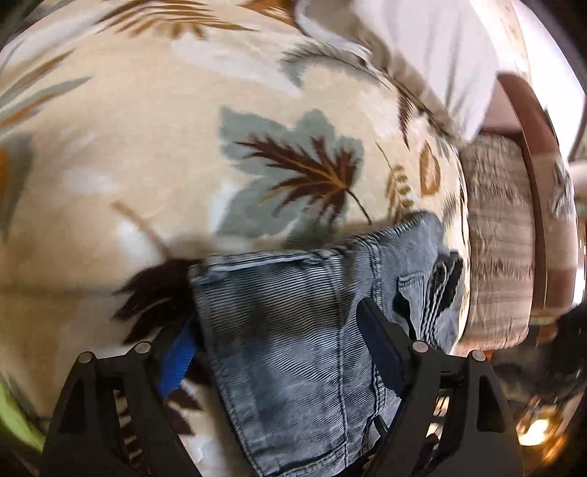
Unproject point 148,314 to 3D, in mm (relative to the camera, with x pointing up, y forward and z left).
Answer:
(-38, 95, 68)

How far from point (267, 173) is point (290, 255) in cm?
6.3

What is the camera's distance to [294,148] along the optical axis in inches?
6.40

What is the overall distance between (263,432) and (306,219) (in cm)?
14.1

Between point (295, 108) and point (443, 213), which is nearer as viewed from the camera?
point (295, 108)

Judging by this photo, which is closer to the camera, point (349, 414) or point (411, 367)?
point (411, 367)

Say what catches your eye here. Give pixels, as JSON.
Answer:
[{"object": "striped beige cushion", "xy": [495, 238]}]

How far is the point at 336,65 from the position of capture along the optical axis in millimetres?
214

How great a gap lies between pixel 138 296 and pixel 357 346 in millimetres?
125

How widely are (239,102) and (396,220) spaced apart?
210 mm

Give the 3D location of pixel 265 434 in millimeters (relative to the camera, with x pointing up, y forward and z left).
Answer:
(-106, 89, 10)

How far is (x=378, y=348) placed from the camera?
0.267 feet

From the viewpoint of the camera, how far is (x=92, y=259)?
8.1 centimetres

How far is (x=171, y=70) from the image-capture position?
0.349 feet

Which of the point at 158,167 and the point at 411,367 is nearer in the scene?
the point at 411,367

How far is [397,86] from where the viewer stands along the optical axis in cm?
31.7

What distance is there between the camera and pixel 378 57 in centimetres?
23.9

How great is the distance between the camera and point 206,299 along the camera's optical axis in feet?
0.29
